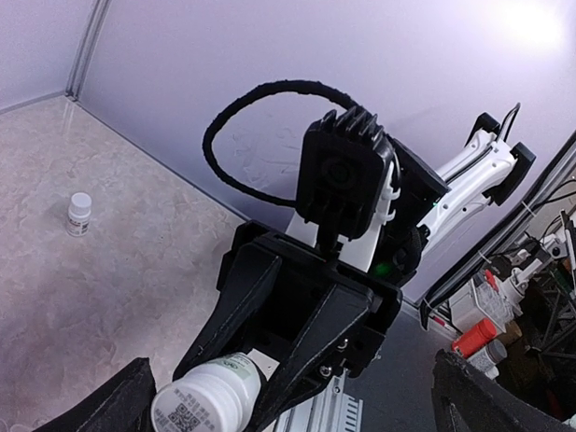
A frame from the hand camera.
greater camera distance (pixel x=511, y=296, pixel x=179, y=98) = pixel x=511, y=296
camera range to pixel x=254, y=134 (inches) = 25.8
pixel x=183, y=53 camera distance (inches) = 23.8
deeper object, pixel x=552, y=386 vs pixel x=96, y=190 = pixel x=552, y=386
